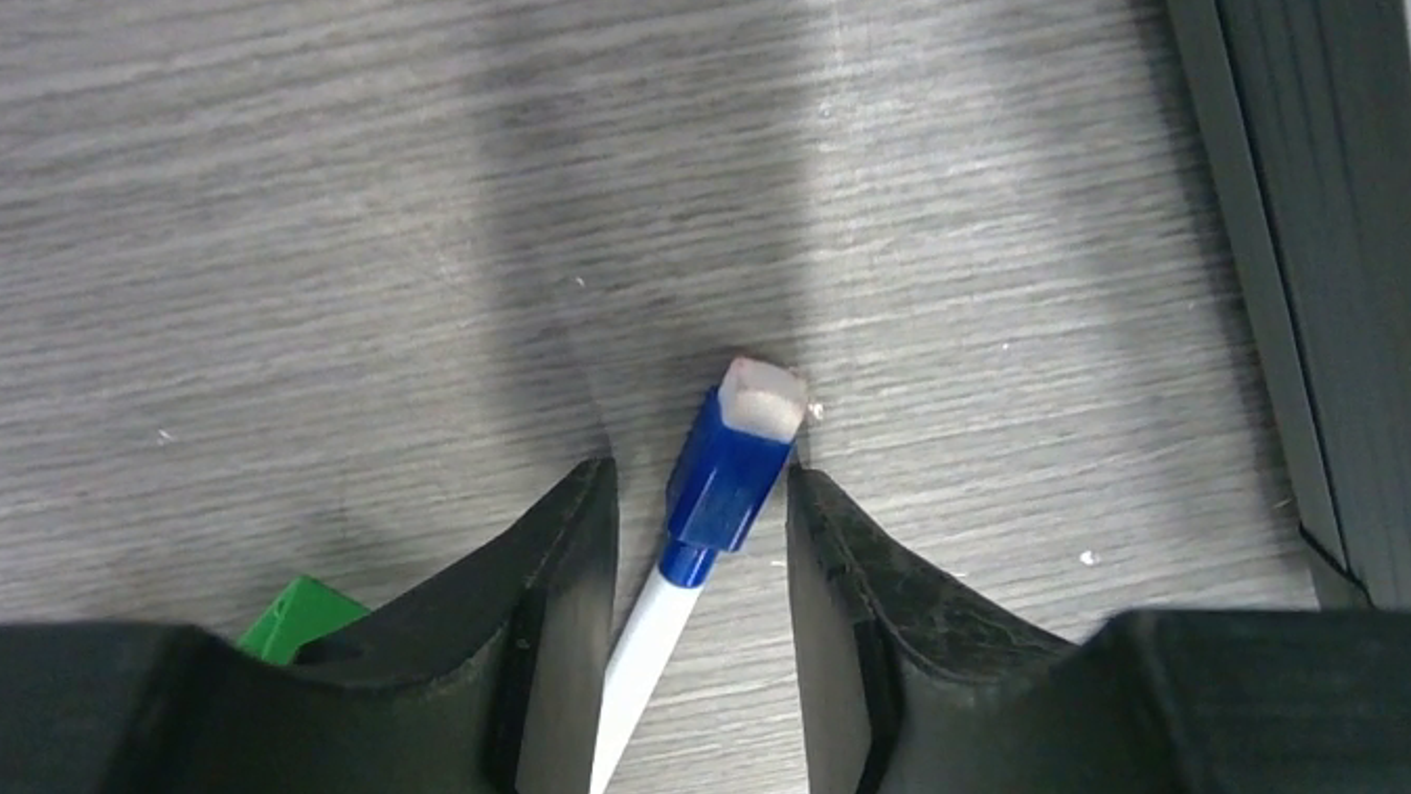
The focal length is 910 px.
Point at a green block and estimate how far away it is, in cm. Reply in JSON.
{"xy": [310, 612], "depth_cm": 15.3}
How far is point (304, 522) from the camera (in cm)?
15.3
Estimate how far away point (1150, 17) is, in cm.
12.2
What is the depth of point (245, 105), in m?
0.118
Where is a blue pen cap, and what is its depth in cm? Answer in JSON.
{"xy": [748, 420], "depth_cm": 13.7}
